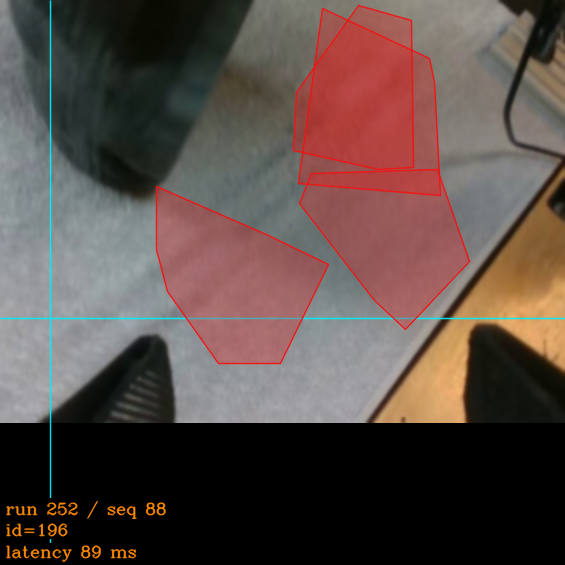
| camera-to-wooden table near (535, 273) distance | 47 cm |
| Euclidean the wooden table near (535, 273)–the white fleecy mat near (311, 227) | 19 cm |
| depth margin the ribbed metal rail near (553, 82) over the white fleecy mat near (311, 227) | 15 cm |
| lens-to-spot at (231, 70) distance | 47 cm |
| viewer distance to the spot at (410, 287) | 43 cm |
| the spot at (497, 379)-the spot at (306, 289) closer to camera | the spot at (497, 379) |
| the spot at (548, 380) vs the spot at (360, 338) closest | the spot at (548, 380) |
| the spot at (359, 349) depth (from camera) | 40 cm |
